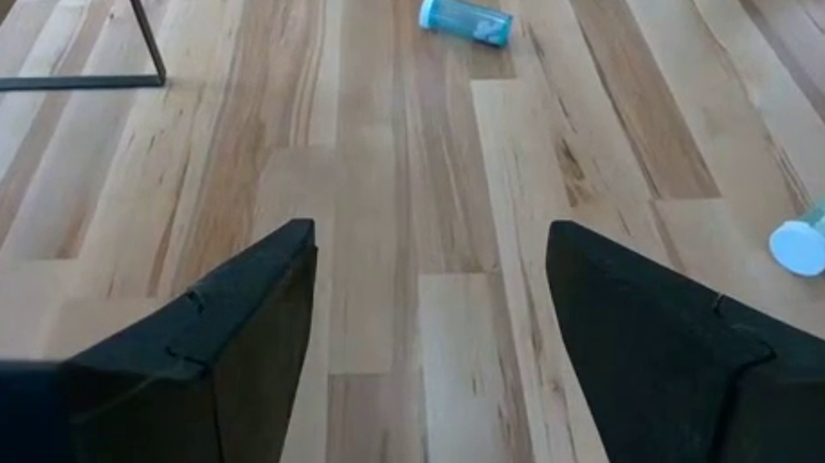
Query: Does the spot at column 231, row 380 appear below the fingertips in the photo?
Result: Yes.
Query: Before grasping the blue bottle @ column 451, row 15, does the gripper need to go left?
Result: No.
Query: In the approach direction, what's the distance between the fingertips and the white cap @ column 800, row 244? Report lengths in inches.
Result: About 6.2 in.
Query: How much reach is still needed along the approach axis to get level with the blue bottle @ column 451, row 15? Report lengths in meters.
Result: About 0.322 m.
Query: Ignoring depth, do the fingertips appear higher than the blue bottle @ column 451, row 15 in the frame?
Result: No.
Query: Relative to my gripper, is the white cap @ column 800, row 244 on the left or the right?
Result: Right.
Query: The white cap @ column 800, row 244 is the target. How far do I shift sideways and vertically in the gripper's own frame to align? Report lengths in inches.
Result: Right 7.6 in, down 3.5 in.
